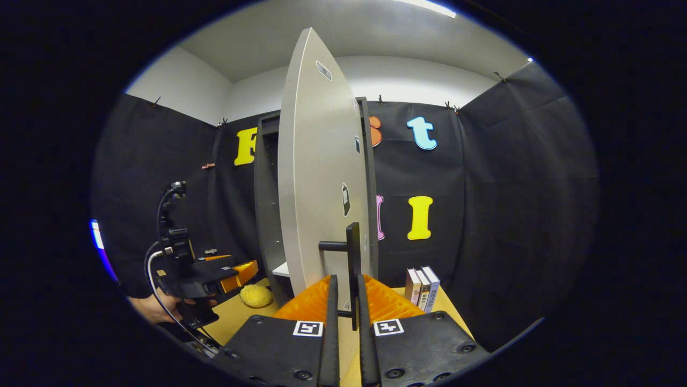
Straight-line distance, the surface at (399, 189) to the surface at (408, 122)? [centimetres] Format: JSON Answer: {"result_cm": 53.8}
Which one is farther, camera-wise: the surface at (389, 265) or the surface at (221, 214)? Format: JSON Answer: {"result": "surface at (389, 265)"}
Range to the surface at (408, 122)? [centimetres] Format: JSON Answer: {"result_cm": 101.5}
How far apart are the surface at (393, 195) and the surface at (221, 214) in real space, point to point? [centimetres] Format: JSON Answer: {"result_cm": 108.7}
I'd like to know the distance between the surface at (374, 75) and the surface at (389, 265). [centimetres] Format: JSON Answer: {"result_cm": 168.7}
